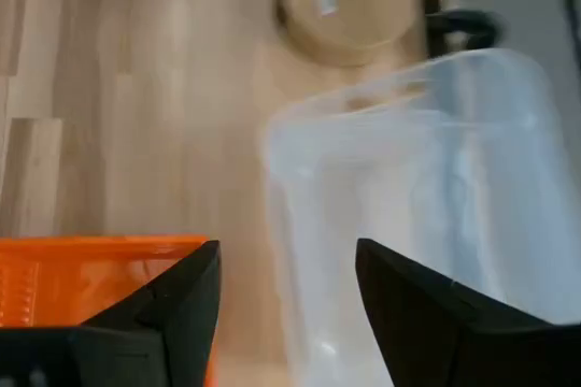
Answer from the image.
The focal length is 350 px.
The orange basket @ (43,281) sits 24.8 cm from the gripper's fingertips.
